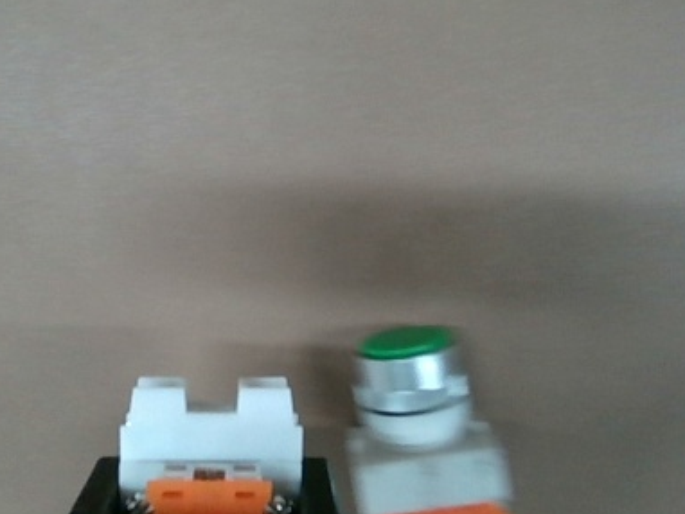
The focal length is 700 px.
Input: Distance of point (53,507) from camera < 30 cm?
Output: Yes.
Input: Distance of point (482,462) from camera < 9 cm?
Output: No.
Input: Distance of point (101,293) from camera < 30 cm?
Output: Yes.
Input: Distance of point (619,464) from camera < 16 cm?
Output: No.
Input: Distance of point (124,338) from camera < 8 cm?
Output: No.
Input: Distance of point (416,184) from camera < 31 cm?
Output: Yes.
